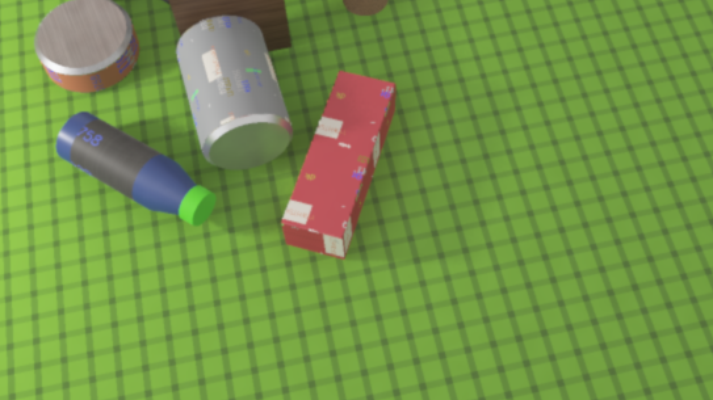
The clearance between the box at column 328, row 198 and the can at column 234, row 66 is 1.9 cm.
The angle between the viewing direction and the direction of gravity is 28 deg.
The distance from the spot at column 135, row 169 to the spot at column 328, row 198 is 15.4 cm.
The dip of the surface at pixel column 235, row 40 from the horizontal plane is 21 deg.
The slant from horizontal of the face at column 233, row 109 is 8 deg.
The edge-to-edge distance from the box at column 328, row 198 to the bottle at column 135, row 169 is 6.3 cm.
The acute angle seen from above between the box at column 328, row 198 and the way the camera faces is 20 deg.
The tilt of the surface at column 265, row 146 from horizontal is 90 deg.
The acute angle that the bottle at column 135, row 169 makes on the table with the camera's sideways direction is 32 deg.
